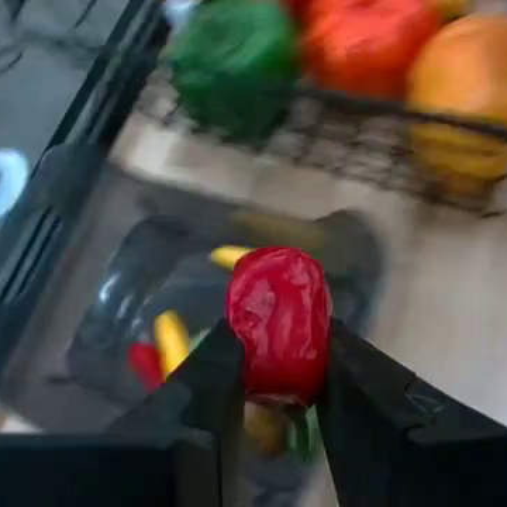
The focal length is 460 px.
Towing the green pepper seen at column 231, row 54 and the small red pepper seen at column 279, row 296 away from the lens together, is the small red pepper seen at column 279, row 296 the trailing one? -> yes
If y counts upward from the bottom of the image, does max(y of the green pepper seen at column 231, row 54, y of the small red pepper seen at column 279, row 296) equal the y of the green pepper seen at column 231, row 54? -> yes
